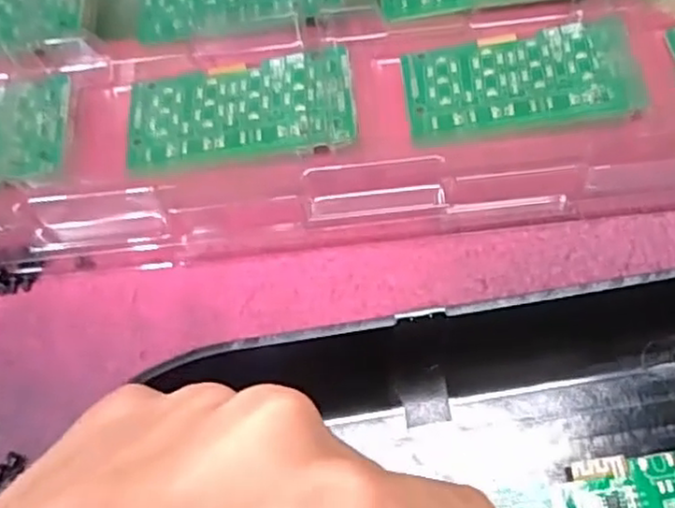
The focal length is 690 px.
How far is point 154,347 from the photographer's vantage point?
252mm

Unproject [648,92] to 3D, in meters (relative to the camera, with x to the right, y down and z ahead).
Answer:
(0.125, -0.065, 0.270)

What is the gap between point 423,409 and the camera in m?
0.23

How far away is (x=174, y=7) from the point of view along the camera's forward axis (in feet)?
1.04

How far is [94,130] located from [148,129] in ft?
0.07

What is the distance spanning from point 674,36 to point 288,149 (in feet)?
0.56

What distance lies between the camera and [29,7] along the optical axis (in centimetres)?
31.3

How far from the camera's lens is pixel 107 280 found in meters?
0.27

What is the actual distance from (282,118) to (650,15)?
0.541 feet

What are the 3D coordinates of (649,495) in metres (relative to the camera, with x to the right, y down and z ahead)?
(0.095, 0.073, 0.210)

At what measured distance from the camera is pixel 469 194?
26.3 cm

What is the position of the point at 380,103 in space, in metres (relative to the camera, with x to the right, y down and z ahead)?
(0.018, -0.063, 0.285)

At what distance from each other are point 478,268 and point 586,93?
0.280 feet

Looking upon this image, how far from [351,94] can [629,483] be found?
172 mm

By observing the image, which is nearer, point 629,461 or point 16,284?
point 629,461

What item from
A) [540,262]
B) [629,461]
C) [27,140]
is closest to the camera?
[629,461]

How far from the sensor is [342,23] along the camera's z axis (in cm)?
29.2

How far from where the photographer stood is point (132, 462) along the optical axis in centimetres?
13.5

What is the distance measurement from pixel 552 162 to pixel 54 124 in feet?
0.66

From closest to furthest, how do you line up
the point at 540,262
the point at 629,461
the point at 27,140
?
the point at 629,461
the point at 540,262
the point at 27,140

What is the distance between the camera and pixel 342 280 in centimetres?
25.6

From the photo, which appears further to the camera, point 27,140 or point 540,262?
point 27,140
